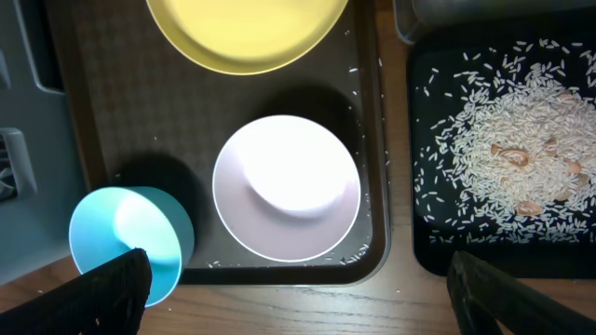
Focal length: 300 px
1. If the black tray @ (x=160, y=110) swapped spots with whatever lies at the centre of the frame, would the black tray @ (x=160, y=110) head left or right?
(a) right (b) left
a
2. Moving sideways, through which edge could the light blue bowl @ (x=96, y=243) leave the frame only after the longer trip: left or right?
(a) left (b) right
b
